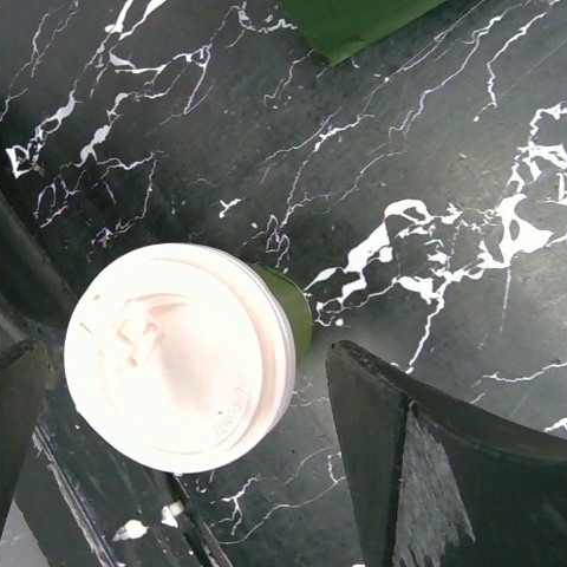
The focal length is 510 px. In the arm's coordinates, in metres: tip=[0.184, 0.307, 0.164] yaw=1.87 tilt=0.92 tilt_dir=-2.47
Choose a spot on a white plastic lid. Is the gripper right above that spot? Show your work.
White plastic lid: at (178, 353)
Going straight down, the gripper lands at: (232, 334)
Offset right in the image ≈ -0.021 m
Offset up in the image ≈ -0.008 m
Image right, in the arm's axes = (cos(yaw), sin(yaw)) = (cos(1.87), sin(1.87)) = (-0.295, 0.956)
Image up, in the arm's axes = (-sin(yaw), cos(yaw)) = (-0.956, -0.295)
Move = offset right · image right + offset up · image up = -0.021 · (-0.295, 0.956) + (-0.008) · (-0.956, -0.295) = (0.014, -0.018) m
Target = tip + move = (0.184, 0.307) + (0.014, -0.018) = (0.198, 0.289) m
Distance to move = √(0.014² + (-0.018)²) = 0.023 m
Lined up (within 0.02 m)? 0.023 ≥ 0.02, so no
